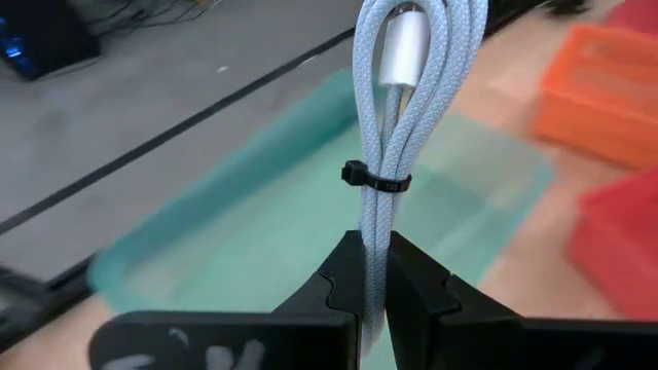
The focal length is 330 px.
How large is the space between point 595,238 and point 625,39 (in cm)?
21.8

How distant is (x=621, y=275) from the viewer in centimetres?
20.5

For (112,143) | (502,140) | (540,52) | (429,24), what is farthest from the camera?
(112,143)

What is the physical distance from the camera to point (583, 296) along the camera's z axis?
9.18 inches

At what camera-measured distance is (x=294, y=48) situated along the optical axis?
170.1 cm

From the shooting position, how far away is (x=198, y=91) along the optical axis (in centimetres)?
155.9

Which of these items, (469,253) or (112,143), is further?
(112,143)

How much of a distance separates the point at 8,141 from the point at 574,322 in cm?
206.2

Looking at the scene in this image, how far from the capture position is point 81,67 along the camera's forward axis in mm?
1776

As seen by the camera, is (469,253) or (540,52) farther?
(540,52)

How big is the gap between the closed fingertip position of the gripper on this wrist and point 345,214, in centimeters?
17.9

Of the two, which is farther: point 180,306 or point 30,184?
point 30,184

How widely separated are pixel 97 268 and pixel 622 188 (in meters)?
0.350

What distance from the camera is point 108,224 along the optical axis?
117.5 cm

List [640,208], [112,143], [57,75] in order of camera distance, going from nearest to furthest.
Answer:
1. [640,208]
2. [112,143]
3. [57,75]

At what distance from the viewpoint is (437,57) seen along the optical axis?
7.8 cm

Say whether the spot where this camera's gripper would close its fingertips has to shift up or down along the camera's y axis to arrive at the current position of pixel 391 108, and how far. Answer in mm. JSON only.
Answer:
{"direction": "up", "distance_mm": 39}

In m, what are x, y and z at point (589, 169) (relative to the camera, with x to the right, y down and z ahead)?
(0.229, -0.017, 0.293)

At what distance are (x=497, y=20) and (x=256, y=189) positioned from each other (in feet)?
1.225

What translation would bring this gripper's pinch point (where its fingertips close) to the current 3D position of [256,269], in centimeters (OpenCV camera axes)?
(-7.0, 4.6, 15.6)

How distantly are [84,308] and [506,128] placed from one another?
0.407 m

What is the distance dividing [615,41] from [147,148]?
1.493 metres

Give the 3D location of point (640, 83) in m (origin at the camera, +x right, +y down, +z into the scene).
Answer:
(0.292, -0.099, 0.312)

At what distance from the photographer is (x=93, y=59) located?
1.820 m

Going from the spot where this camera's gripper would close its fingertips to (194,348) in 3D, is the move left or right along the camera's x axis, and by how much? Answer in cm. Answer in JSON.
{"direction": "left", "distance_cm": 2.5}

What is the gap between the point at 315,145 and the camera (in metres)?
0.325

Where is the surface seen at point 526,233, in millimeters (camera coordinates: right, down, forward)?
(156, 36, 264)
